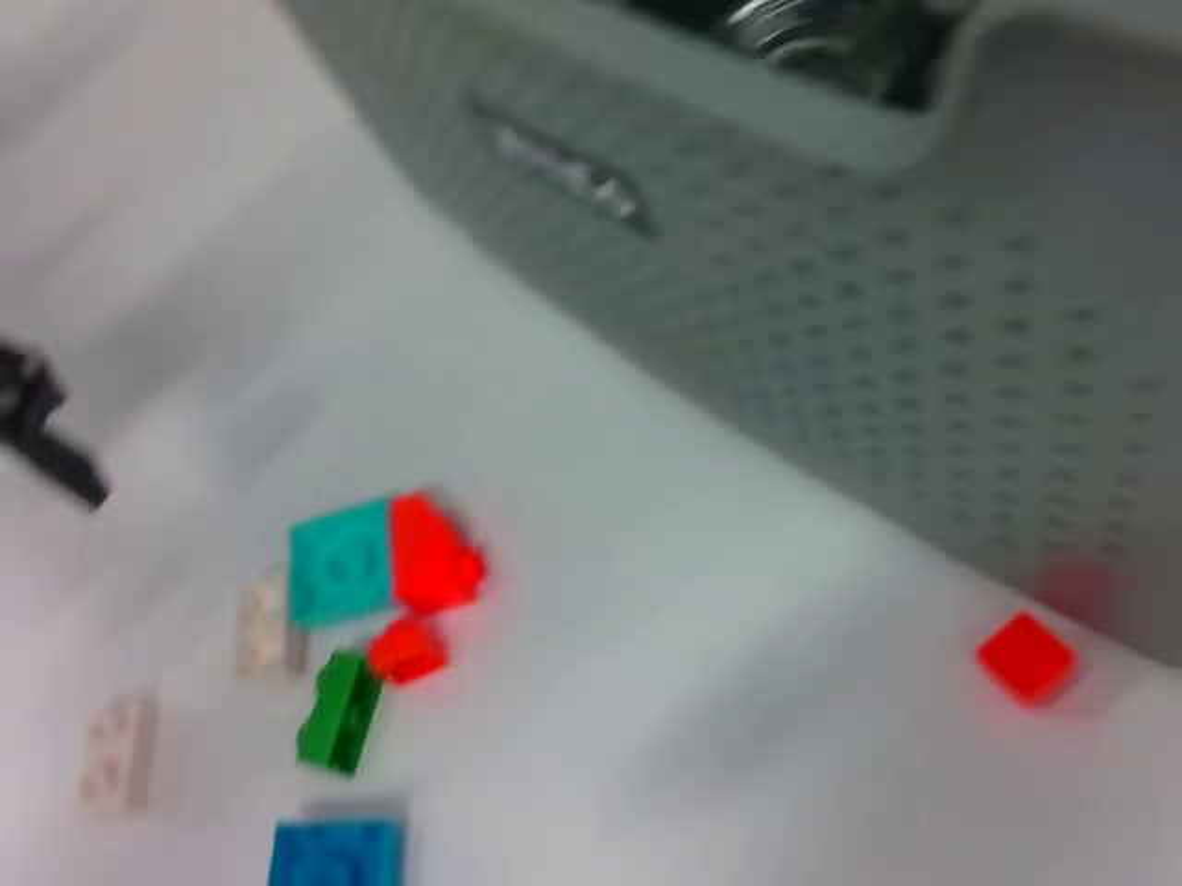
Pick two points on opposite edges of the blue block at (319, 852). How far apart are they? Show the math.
True span ≈ 3.3 cm
Edges: (274, 852), (403, 852)
Span in pixels = 403 - 274 = 129 px
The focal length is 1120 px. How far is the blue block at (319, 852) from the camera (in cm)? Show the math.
Distance = focal length * true span / span in pixels = 1120 * 3.3 / 129 = 28.7 cm
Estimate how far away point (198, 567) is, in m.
0.346
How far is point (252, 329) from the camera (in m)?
0.387
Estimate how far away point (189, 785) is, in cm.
31.1
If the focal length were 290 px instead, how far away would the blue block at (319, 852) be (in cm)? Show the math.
Distance = focal length * true span / span in pixels = 290 * 3.3 / 129 = 7.4 cm
